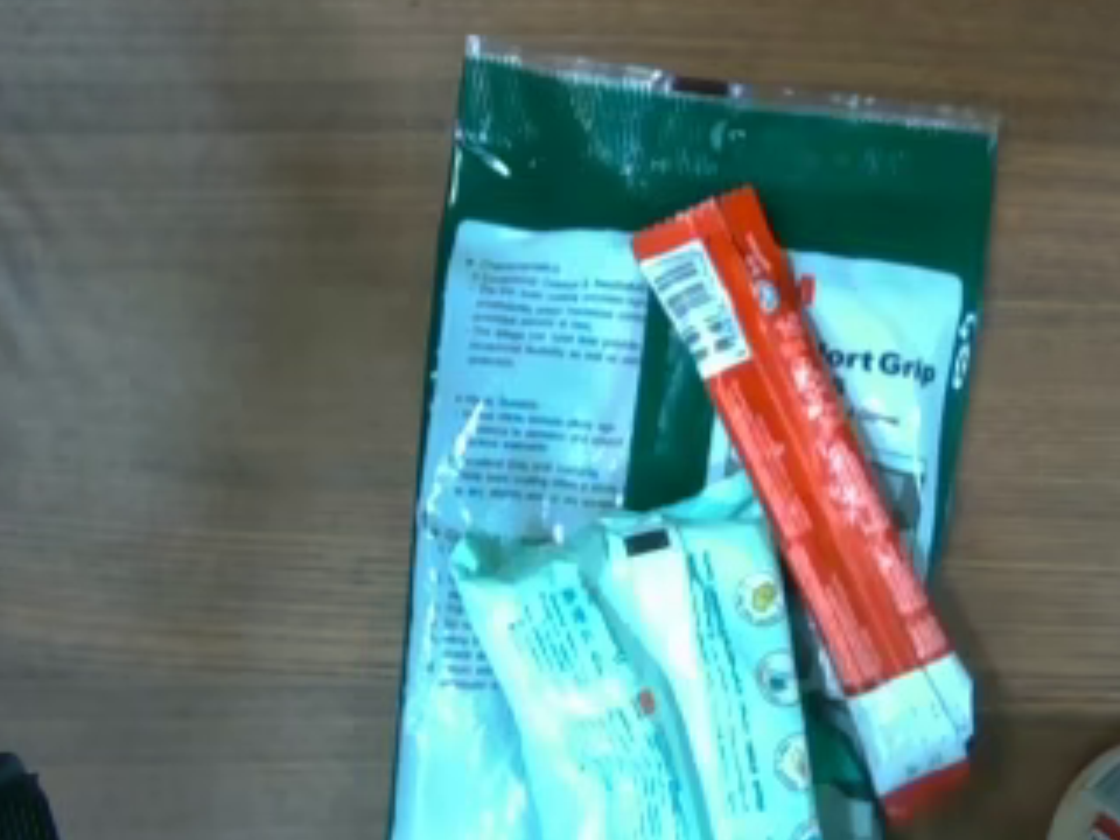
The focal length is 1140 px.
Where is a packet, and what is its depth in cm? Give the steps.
Position in the image: (631, 628)
Edges: (531, 781), (802, 727)
Size in pixels = √((802 − 531)² + (781 − 727)²) = 276 px
Real size ≈ 6.2 cm
Distance = focal length × real size / size in pixels = 1140 × 6.2 / 276 = 25.6 cm
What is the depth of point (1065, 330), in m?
0.306
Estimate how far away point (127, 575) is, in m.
0.286
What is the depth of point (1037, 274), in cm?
30.7
